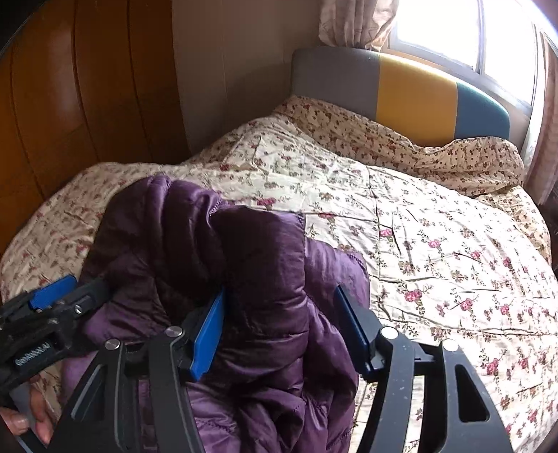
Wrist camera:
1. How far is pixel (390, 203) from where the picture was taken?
14.8 in
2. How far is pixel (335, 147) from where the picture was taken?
33.8 in
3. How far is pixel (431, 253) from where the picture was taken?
11.2 in
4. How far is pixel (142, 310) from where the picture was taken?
4.4 in
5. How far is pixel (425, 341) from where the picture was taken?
7.4 in
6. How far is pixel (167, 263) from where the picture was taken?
4.8 in
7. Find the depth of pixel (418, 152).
27.3 in
